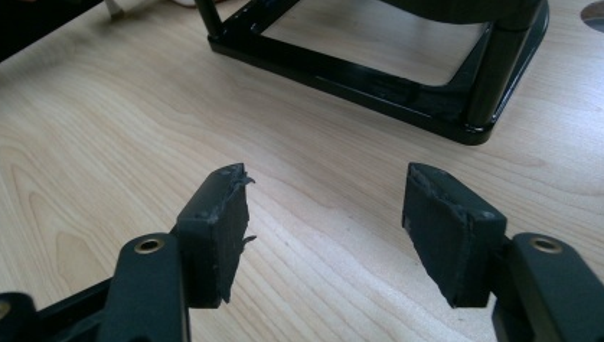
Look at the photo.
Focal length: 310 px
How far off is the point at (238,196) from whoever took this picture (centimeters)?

Estimated at 8.5 cm.

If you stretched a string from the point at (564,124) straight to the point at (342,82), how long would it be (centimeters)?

My estimate is 14.6 cm.

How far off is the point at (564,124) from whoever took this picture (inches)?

Roughly 7.7 in.

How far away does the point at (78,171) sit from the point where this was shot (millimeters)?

I'd estimate 255 mm.

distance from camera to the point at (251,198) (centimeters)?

About 20.9 cm.

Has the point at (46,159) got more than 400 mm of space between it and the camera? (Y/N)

N

